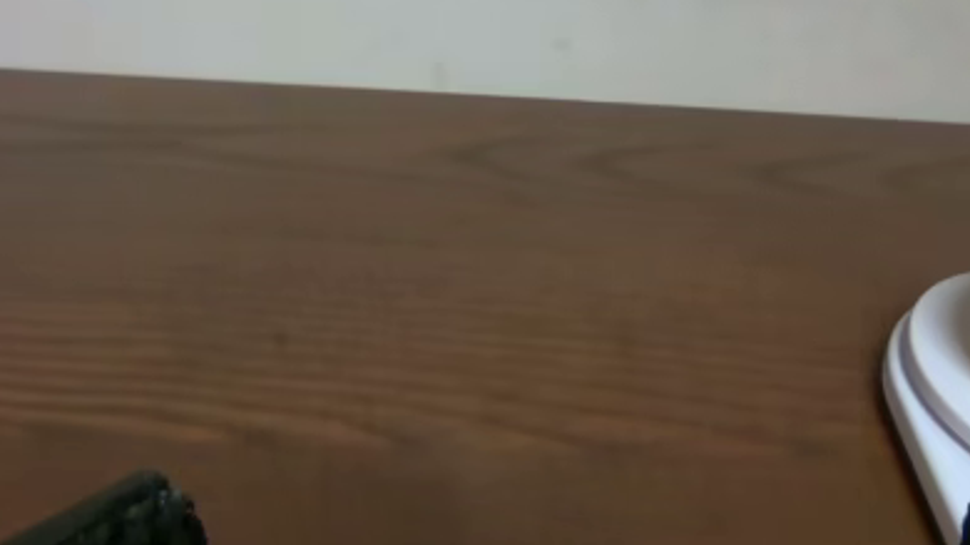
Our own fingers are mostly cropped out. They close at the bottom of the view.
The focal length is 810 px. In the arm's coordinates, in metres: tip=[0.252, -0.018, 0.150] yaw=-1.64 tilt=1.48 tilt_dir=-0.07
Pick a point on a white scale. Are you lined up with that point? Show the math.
White scale: pixel (953, 404)
Where the gripper would land if lowered straight down: below the image
Error right in the image ≈ 0.151 m
Error up in the image ≈ 0.164 m
Image right, in the arm's axes = (cos(yaw), sin(yaw)) = (cos(-1.64), sin(-1.64)) = (-0.069, -0.998)
Image up, in the arm's axes = (-sin(yaw), cos(yaw)) = (0.998, -0.069)
Move = error right × image right + error up × image up = 0.151 × (-0.069, -0.998) + 0.164 × (0.998, -0.069) = (0.153, -0.162) m
Goal = tip + move = (0.252, -0.018) + (0.153, -0.162) = (0.405, -0.180) m
Length of the move = √(0.153² + (-0.162)²) = 0.223 m
Lined up (within 0.02 m)? 0.223 ≥ 0.02, so no
